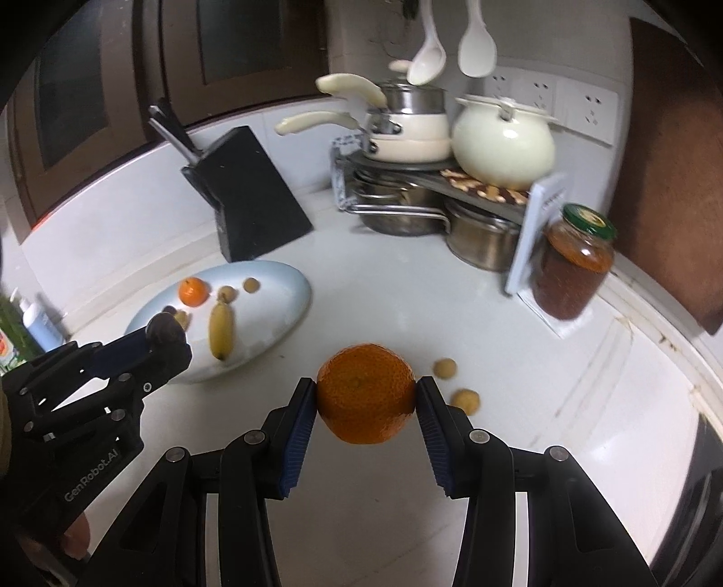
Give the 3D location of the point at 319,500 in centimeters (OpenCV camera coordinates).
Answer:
(-3.9, 16.2, 19.6)

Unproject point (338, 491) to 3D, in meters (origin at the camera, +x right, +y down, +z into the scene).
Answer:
(-0.023, 0.155, 0.202)

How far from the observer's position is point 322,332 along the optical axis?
1.103 ft

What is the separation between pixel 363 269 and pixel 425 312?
12.6 centimetres

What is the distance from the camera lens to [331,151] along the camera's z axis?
1.541 ft

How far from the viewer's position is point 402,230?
0.477 meters

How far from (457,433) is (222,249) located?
1.678ft

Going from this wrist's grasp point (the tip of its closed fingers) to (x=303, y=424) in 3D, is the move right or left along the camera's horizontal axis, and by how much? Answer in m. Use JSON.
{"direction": "left", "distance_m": 0.024}

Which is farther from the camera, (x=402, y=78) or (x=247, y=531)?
(x=402, y=78)

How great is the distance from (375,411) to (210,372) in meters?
0.257

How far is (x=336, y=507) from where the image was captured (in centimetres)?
19.1

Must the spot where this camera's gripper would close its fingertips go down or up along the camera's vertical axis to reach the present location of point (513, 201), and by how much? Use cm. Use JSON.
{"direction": "up", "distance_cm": 17.7}

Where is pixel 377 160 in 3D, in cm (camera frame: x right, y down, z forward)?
(2.0, -25.2, 41.9)

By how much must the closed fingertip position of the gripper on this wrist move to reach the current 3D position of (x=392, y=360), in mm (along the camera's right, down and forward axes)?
(10, -16, -14)

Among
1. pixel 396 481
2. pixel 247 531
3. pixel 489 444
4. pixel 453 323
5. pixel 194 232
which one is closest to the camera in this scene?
pixel 247 531

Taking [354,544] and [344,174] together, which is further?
[344,174]

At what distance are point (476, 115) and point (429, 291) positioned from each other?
0.260 metres

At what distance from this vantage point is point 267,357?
0.310 metres

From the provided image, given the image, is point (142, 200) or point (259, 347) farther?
point (142, 200)

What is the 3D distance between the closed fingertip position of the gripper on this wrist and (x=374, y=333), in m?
0.202

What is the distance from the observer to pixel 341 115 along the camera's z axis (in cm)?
34.5

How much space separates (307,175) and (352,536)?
1.996 feet

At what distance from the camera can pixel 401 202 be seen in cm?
43.3

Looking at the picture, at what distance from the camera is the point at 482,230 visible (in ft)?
1.194

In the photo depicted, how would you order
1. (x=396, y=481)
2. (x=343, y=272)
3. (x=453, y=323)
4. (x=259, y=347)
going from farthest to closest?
(x=343, y=272) > (x=453, y=323) > (x=259, y=347) > (x=396, y=481)

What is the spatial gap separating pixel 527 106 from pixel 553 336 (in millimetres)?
301

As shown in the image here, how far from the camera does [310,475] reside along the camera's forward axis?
0.213m
